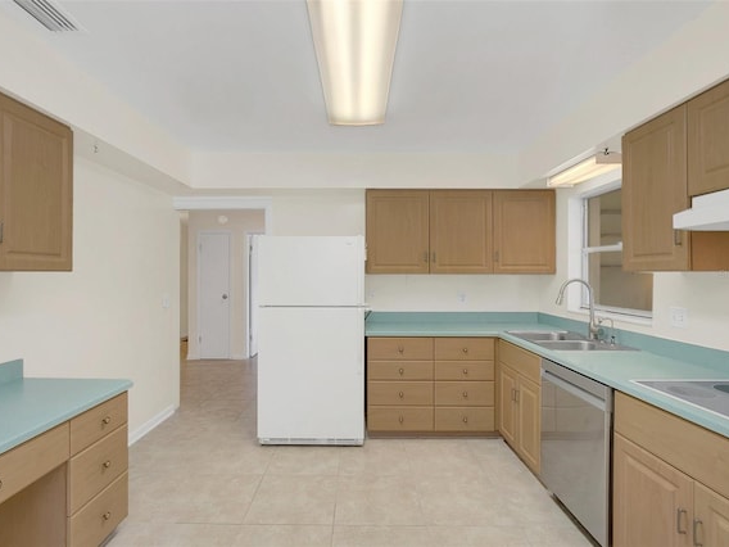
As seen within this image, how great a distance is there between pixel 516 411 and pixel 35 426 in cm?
275

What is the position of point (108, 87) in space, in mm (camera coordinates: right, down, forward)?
(-1520, -1100, 2302)

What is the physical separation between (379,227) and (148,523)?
2658 millimetres

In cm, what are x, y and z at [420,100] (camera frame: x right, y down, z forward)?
(35, -109, 251)

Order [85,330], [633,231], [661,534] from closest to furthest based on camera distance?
[661,534]
[633,231]
[85,330]

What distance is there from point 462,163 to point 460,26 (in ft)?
6.29

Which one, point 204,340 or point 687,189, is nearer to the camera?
point 687,189

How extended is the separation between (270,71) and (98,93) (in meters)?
1.03

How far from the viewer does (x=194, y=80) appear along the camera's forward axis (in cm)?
223

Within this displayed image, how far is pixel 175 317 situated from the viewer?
389 cm

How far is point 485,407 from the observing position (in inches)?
127

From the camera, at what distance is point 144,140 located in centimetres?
272

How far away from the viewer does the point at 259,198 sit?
12.8 feet

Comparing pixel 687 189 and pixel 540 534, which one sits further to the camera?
pixel 540 534

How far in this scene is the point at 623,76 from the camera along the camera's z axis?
2.19 meters

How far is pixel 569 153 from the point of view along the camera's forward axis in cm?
274

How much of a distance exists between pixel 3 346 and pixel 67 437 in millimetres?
817

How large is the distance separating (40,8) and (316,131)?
5.69 feet

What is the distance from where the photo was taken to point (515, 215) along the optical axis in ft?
11.9

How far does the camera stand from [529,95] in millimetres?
2470

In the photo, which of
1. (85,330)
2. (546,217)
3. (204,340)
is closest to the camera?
(85,330)

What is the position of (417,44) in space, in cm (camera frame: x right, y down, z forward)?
(25, -110, 190)
